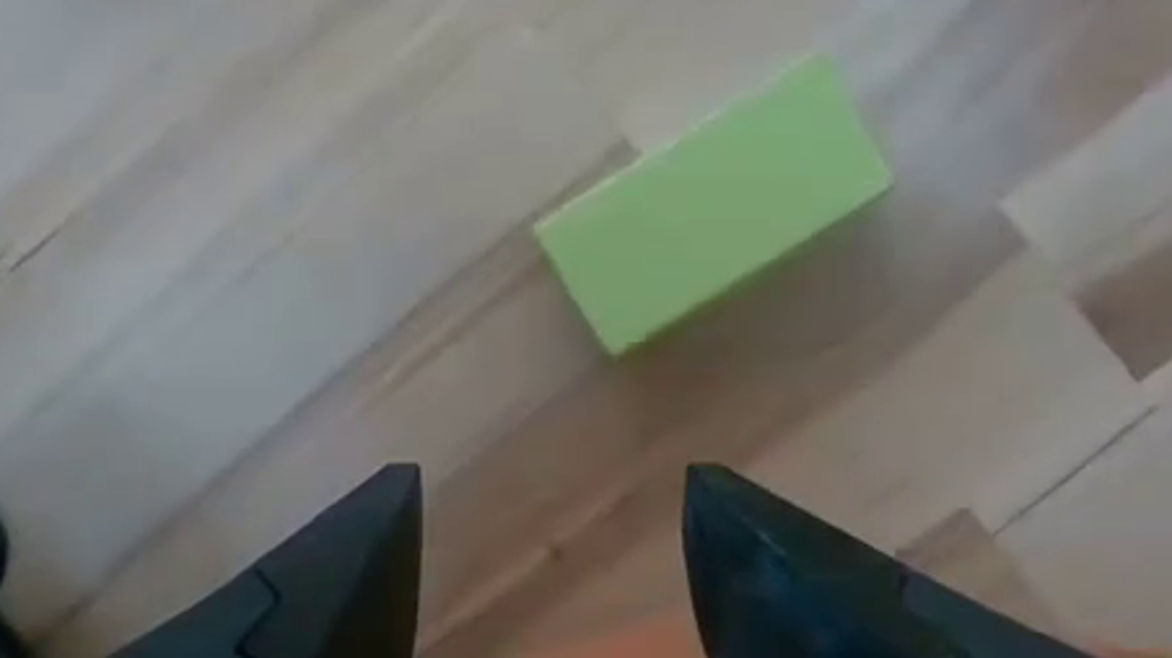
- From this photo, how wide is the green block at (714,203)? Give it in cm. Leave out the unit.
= 2.8
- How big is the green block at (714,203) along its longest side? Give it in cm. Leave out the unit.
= 6.0
